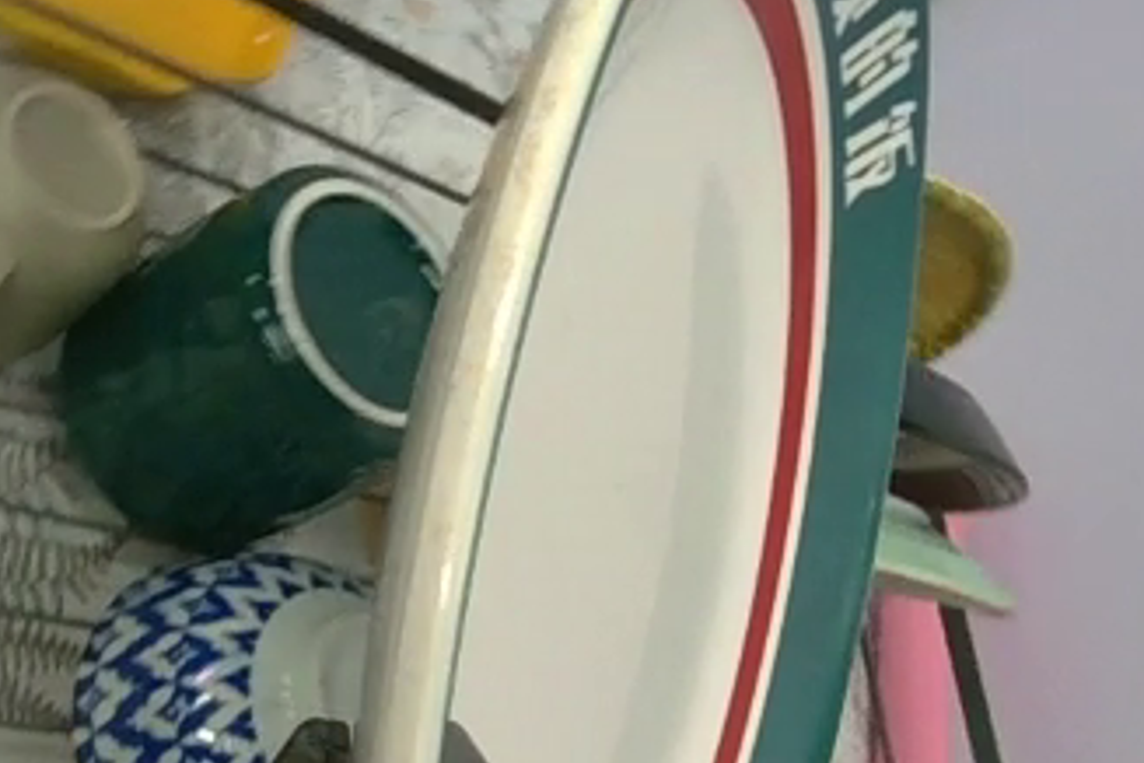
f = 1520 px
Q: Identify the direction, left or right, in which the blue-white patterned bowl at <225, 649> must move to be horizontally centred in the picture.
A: Right.
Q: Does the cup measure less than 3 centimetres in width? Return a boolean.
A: False
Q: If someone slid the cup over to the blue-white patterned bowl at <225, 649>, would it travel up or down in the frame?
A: Down.
